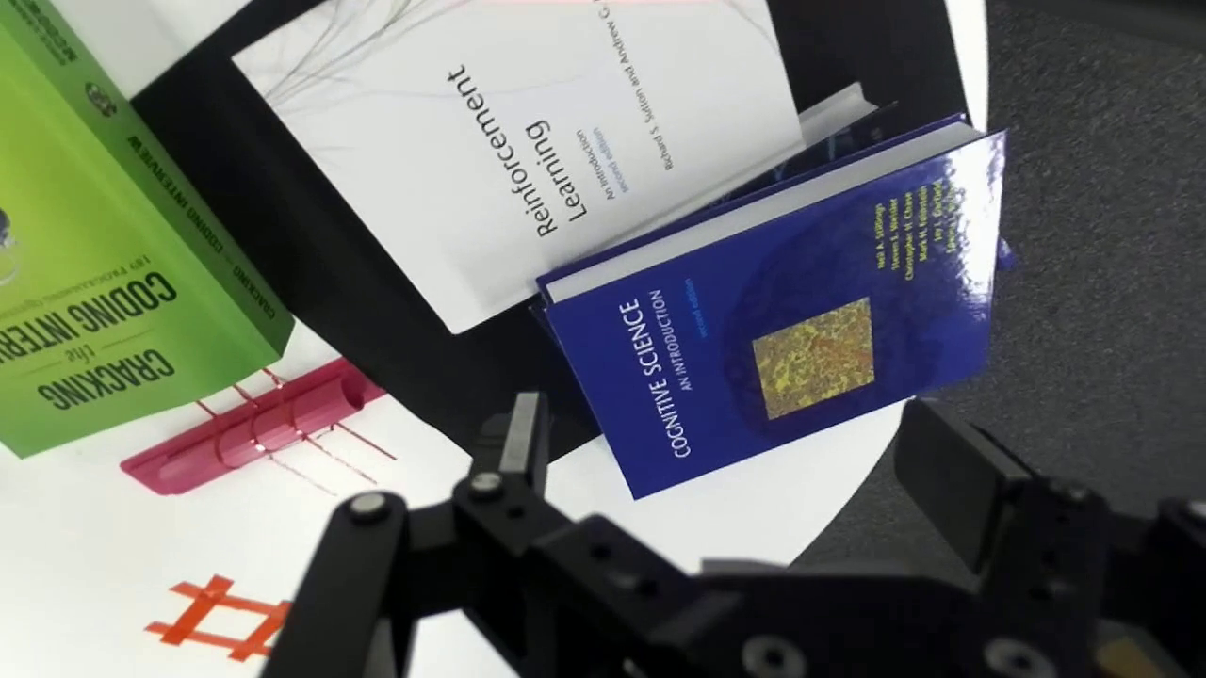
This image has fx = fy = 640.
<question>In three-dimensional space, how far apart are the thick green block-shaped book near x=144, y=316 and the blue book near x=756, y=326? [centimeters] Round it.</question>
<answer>About 34 centimeters apart.</answer>
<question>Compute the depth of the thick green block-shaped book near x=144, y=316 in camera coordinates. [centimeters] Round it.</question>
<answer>That's 34 centimeters.</answer>
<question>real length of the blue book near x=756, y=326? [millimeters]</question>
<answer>257 millimeters or so.</answer>
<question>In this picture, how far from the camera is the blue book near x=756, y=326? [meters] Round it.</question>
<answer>Close to 0.38 meters.</answer>
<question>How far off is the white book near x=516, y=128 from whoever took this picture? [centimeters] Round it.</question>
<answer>About 33 centimeters.</answer>
